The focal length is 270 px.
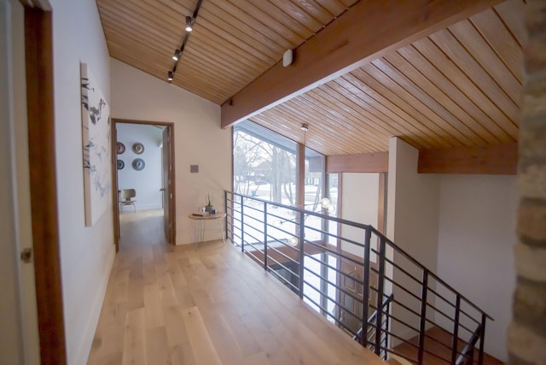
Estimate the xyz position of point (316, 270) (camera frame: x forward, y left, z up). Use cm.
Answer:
(663, -104, -212)

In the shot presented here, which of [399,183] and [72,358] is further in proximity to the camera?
[399,183]

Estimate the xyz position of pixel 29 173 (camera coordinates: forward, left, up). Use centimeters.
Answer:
(121, 108, 4)

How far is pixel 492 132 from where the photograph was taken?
10.3 feet

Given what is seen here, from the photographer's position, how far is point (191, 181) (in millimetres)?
4473

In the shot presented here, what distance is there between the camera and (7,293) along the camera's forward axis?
117 cm

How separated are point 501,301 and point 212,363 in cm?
443

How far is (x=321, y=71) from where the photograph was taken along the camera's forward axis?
216 centimetres

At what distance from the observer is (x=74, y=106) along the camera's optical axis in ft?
5.63

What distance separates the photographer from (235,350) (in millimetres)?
1919

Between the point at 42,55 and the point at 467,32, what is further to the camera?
the point at 467,32

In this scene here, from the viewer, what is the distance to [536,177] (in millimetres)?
553

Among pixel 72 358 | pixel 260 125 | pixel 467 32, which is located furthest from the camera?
pixel 260 125

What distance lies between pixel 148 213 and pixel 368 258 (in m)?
6.72

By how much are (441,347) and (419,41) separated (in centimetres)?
469

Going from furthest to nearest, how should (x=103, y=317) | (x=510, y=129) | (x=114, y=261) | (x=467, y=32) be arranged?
1. (x=114, y=261)
2. (x=510, y=129)
3. (x=103, y=317)
4. (x=467, y=32)

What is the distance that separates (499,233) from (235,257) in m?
3.89

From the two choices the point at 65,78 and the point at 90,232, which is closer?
the point at 65,78

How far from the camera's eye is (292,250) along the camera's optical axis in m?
5.95

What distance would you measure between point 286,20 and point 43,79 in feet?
5.48

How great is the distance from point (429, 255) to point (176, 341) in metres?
4.31

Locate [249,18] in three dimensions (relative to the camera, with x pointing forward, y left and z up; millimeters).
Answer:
(2215, 189, 1322)

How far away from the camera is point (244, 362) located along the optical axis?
5.93 ft
